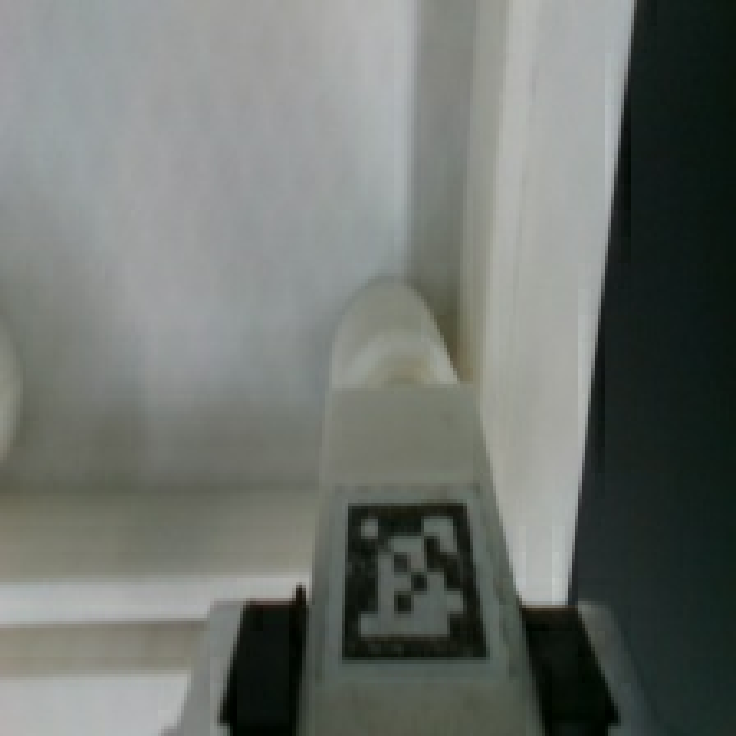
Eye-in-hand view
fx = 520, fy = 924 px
Tell me if the leg near <392, 323> is nearer to the camera than 0.068 m.
No.
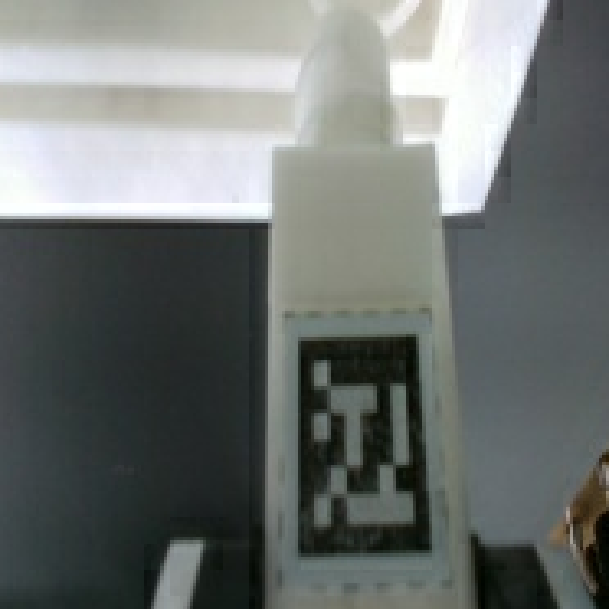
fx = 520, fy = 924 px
Tell me if the held leg near <361, 368> is nearer to the camera than 0.046 m.
No.
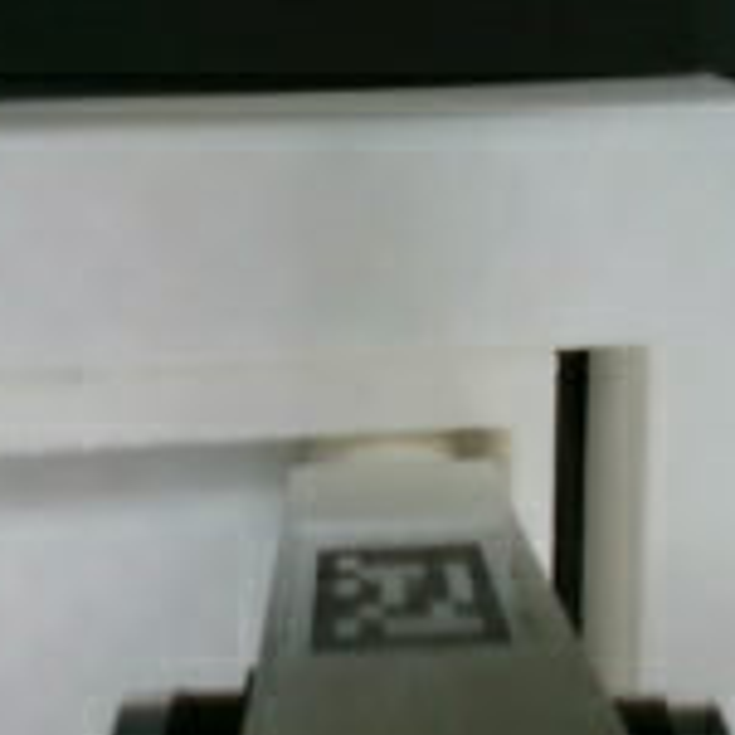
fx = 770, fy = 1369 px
Tell me if pixel <654, 163> is nearer to the camera than 0.09 m.
No.
